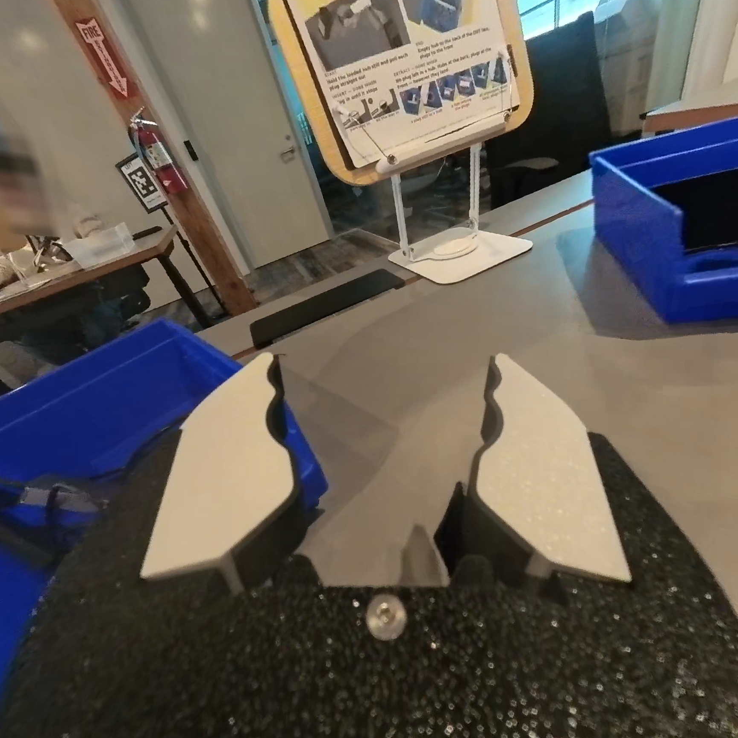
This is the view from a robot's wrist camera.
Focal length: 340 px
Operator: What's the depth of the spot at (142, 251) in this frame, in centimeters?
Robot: approx. 146.2 cm
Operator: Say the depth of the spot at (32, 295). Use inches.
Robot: approx. 55.2 in
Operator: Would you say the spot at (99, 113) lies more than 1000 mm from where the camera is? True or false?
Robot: true
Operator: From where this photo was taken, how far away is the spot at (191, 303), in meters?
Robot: approx. 1.921 m
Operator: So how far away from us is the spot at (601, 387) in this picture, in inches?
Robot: approx. 10.5 in
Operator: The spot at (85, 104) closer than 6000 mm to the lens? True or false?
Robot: true
